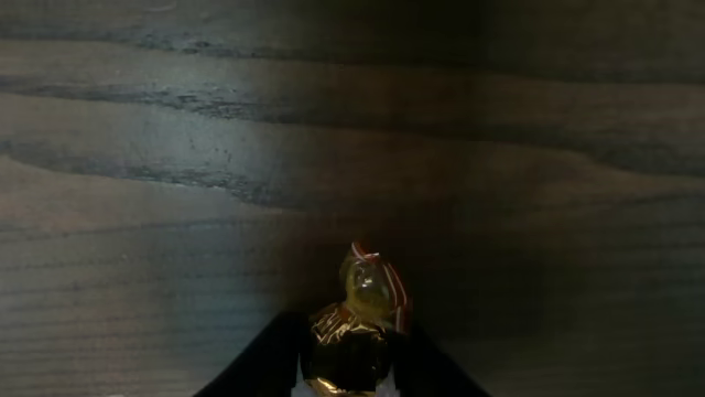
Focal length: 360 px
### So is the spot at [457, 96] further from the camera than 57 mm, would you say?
Yep

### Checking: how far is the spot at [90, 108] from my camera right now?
80 mm

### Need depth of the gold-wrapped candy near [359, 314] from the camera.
79 mm

